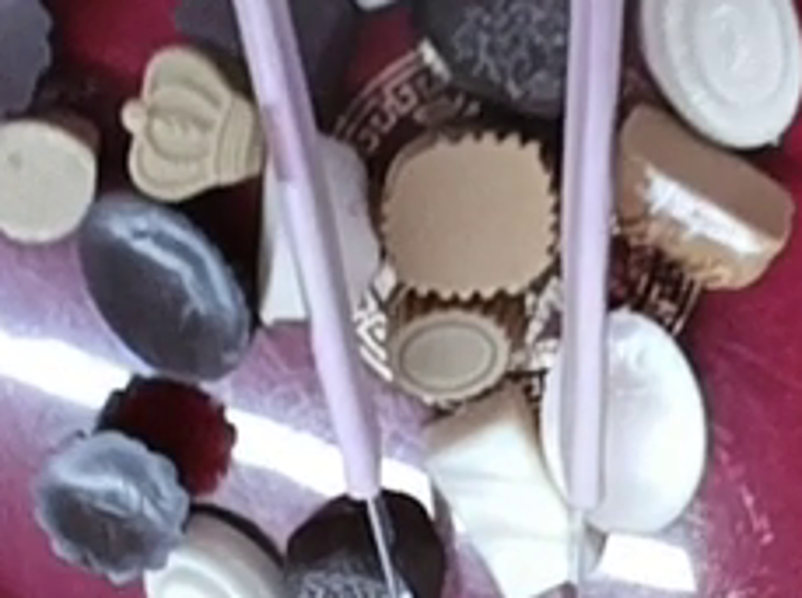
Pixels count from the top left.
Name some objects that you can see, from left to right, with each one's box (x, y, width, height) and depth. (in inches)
light brown chocolate: [123, 45, 140, 158]; 7.5 in
white square chocolate: [259, 140, 123, 185]; 7.7 in
light brown chocolate: [382, 133, 175, 164]; 7.4 in
light brown chocolate: [385, 290, 140, 116]; 7.7 in
white oval chocolate: [539, 311, 172, 224]; 7.7 in
light brown chocolate: [616, 105, 179, 185]; 7.3 in

